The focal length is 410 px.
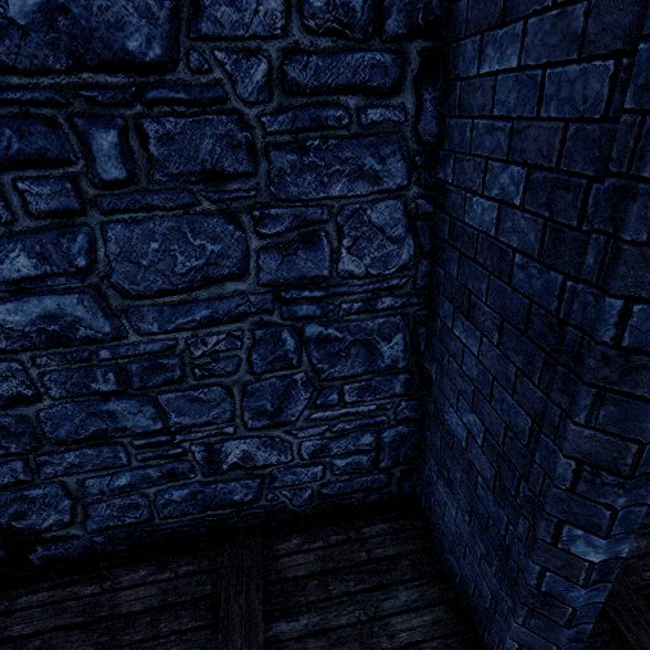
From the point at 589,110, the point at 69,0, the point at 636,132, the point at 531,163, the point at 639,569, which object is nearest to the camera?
the point at 636,132

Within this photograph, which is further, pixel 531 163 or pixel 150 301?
pixel 150 301

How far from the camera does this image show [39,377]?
9.83 ft

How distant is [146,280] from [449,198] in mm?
2054

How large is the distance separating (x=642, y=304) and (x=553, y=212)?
529mm

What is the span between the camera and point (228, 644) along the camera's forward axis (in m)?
3.11

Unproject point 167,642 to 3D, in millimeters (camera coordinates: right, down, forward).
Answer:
(-1204, 2440, 3186)

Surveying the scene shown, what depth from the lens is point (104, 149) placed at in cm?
242

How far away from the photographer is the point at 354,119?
2.53m

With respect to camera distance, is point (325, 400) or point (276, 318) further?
point (325, 400)

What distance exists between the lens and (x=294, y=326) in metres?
3.11

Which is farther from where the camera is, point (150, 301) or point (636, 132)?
point (150, 301)

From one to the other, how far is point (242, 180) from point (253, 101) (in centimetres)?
44

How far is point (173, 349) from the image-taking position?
3.05m

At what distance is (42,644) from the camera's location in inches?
128

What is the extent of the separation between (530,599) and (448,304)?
1.77 metres

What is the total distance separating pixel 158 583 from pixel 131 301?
2.52 m

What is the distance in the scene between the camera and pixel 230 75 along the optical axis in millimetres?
2341

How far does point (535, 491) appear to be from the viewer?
198 cm

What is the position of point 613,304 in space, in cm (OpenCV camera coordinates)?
(100, -7, 138)

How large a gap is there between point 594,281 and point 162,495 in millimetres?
3665

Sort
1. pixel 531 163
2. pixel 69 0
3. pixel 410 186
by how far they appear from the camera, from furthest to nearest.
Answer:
pixel 410 186 → pixel 69 0 → pixel 531 163

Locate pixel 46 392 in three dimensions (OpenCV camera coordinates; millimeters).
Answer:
(-2006, 492, 3056)
